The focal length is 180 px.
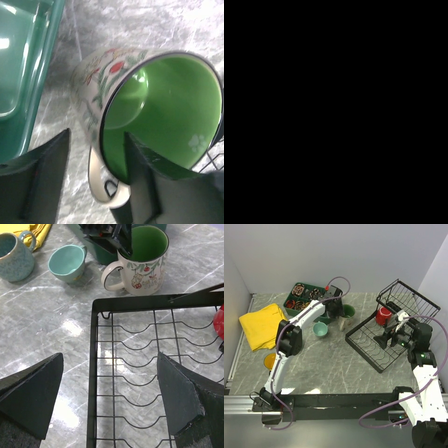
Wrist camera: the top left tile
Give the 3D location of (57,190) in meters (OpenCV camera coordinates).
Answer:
(-0.033, 0.047, 0.107)

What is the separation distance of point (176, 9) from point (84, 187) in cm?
25.9

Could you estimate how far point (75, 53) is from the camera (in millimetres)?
191

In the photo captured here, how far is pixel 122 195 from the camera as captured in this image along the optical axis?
0.154 metres

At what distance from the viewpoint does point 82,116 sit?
0.137m

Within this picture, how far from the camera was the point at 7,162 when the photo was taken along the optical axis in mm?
81

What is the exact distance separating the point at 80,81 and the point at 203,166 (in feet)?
0.859

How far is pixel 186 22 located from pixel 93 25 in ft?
0.395

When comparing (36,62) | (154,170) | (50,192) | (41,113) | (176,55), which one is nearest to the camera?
(154,170)

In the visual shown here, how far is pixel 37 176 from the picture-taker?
7.5 centimetres

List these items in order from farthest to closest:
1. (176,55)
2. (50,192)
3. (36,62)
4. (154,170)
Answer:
(36,62), (176,55), (50,192), (154,170)

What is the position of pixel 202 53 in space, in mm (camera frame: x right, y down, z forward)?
(124, -81, 254)

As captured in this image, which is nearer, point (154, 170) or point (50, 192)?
point (154, 170)

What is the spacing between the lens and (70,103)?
8.15 inches

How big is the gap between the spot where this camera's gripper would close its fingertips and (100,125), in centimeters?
4.4

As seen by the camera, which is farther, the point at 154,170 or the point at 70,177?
the point at 70,177

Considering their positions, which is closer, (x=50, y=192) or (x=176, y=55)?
(x=50, y=192)

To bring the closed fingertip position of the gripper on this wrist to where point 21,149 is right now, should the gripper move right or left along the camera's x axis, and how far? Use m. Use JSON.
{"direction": "left", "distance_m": 0.047}

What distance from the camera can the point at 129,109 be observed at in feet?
0.693

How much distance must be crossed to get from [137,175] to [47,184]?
0.044 metres

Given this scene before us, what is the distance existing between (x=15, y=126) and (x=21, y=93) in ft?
0.116

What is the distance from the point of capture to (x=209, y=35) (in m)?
0.248

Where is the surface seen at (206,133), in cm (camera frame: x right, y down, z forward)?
(7.6, 1.7, 14.9)

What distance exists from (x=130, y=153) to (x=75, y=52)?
0.130 metres

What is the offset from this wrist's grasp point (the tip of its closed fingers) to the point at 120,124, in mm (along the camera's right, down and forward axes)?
(22, -4, 64)

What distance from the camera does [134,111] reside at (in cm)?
21.3

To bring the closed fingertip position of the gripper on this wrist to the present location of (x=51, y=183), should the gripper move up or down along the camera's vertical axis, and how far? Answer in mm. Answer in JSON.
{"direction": "down", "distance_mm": 19}
